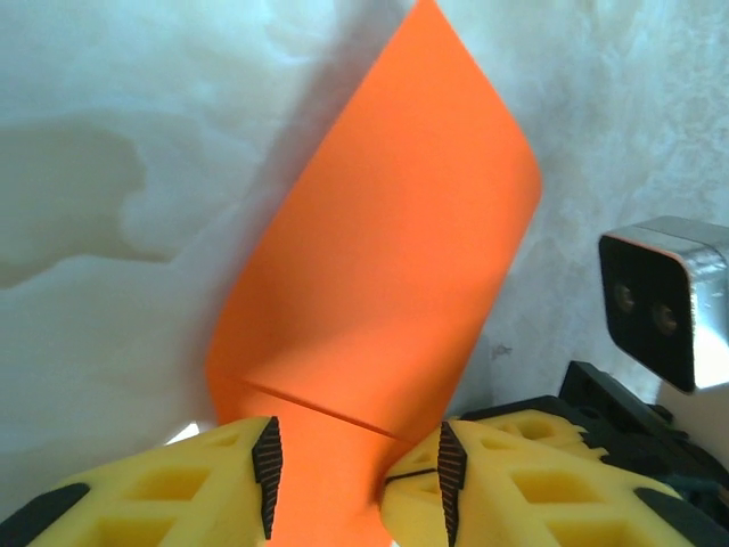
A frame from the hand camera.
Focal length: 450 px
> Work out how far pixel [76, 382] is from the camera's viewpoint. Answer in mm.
84mm
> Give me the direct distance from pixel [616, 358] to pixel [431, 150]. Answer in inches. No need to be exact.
9in
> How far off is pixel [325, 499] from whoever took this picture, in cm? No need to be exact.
13cm
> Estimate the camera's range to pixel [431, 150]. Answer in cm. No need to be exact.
13cm
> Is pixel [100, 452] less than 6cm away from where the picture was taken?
No
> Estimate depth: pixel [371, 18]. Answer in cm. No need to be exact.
12cm
